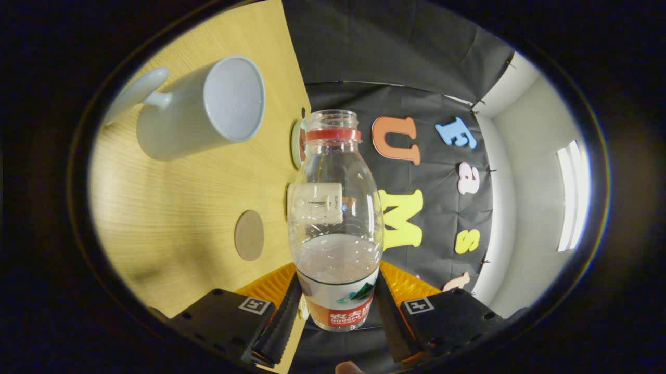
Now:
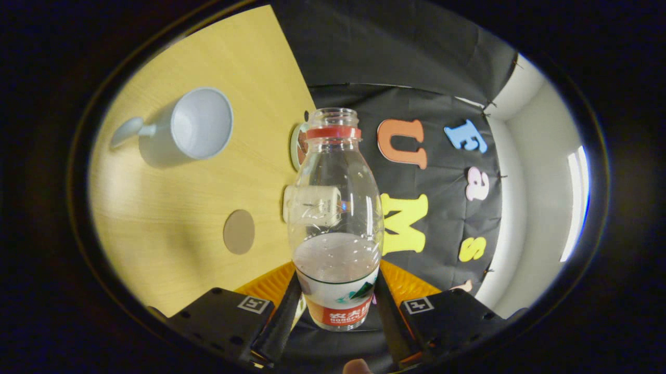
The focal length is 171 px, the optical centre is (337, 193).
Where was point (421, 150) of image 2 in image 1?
[414, 147]
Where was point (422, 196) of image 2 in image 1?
[417, 191]
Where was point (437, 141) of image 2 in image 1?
[429, 138]
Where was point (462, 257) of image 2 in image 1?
[458, 250]
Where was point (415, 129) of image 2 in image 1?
[408, 126]
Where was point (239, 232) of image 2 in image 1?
[249, 235]
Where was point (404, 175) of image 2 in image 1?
[399, 171]
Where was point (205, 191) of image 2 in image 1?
[213, 190]
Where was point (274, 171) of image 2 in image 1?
[278, 168]
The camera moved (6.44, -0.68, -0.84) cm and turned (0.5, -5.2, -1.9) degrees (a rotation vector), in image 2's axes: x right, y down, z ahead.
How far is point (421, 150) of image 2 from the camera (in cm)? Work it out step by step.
Same point in image 1: (414, 147)
Lens distortion: too large to triangulate
Depth ≈ 86.5 cm
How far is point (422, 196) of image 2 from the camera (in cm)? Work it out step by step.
Same point in image 1: (417, 191)
Lens distortion: too large to triangulate
Depth ≈ 84.0 cm
